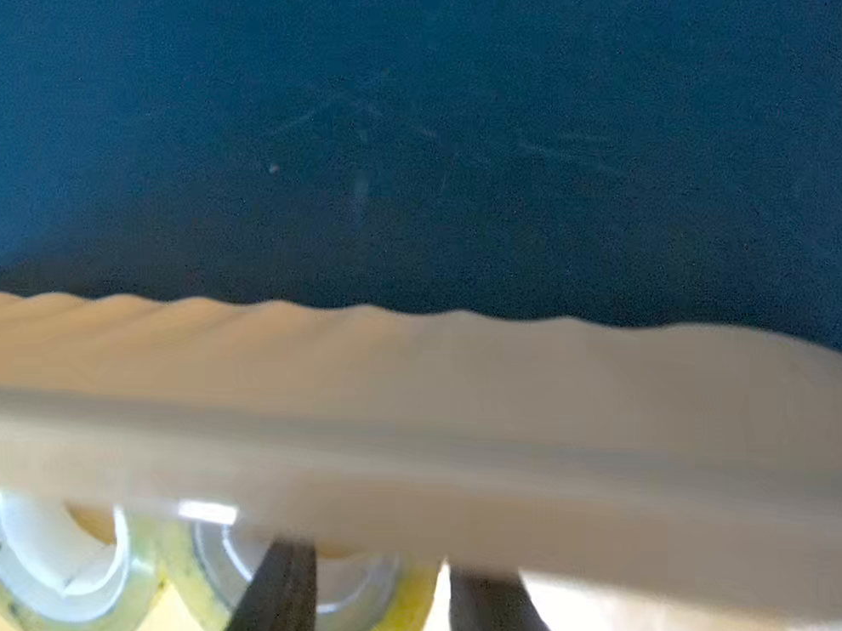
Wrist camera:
Q: In 'from the camera, the tape roll at 377,593 is on the ___ of the yellower roll at 65,567', which option is incorrect, left or right?
A: Left.
Q: Which side of the tape roll at 377,593 is the midpoint between the yellower roll at 65,567 and the tape roll at 377,593, left or right?
A: Left.
